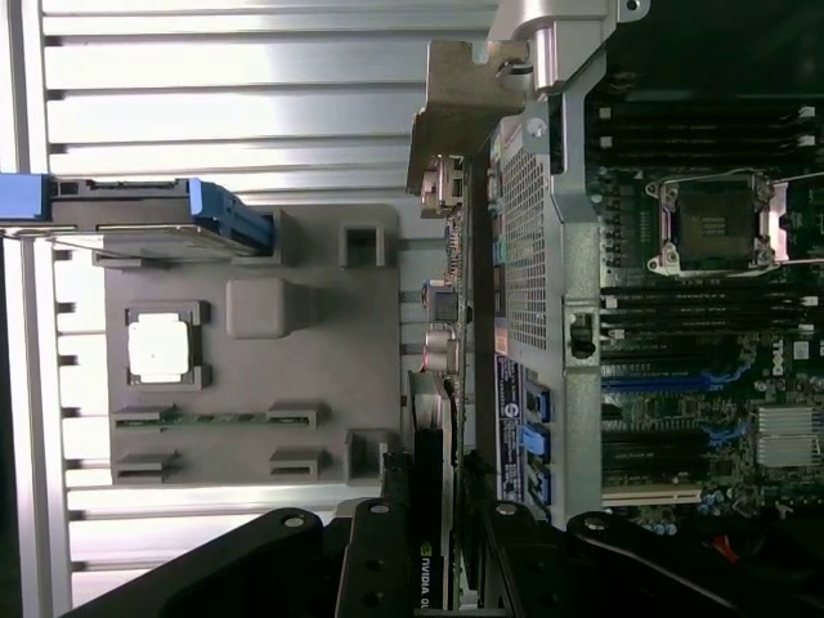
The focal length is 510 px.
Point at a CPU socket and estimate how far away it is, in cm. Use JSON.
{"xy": [719, 231], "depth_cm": 37.0}
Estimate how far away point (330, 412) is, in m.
0.382
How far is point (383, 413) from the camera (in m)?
0.384
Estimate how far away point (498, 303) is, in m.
0.357
